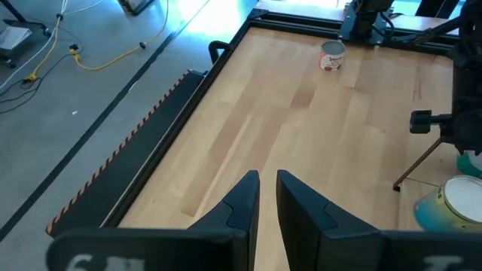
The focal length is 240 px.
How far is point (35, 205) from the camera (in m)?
1.563
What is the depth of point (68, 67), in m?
2.343
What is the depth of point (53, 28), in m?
2.781
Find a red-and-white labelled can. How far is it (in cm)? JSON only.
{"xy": [332, 56], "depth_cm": 65.3}
